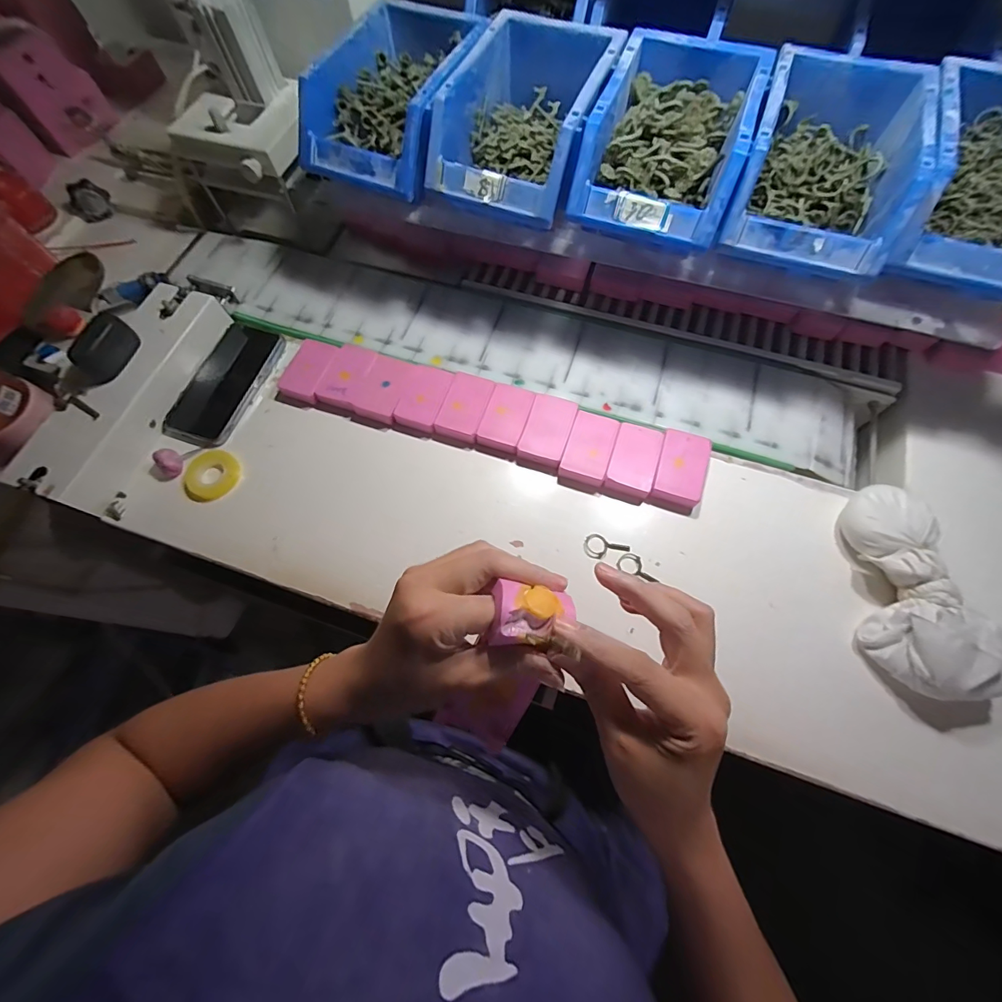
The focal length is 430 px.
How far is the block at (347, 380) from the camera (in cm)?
46.3
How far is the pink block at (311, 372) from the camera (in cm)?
46.0
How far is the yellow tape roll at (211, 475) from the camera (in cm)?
43.5
